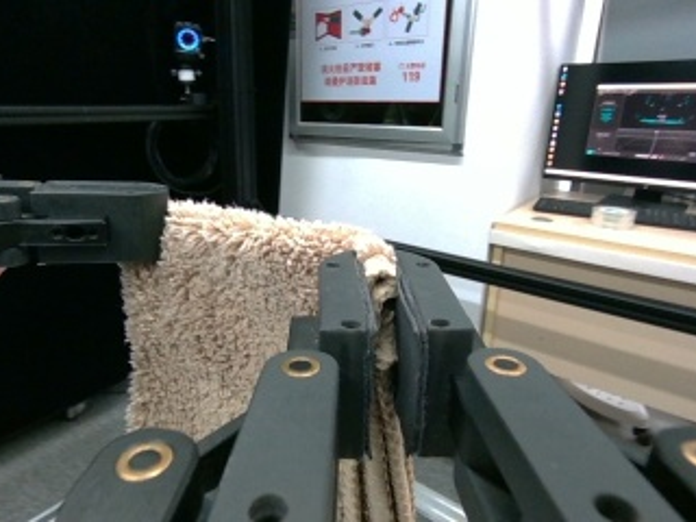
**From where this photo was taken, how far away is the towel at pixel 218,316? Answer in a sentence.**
The distance from the camera to the towel at pixel 218,316 is 0.16 m.

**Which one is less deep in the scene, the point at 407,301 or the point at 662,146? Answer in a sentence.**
Weighing the point at 407,301 against the point at 662,146 for camera distance, the nearer is the point at 407,301.

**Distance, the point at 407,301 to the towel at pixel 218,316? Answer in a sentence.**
A straight line from the point at 407,301 to the towel at pixel 218,316 would be 0.09 m long.

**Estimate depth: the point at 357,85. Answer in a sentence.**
In camera coordinates, the point at 357,85 has a depth of 1.43 m.

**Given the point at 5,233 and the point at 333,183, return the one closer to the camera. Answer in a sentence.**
Looking at the point at 5,233 and the point at 333,183, the camera sits closer to the point at 5,233.

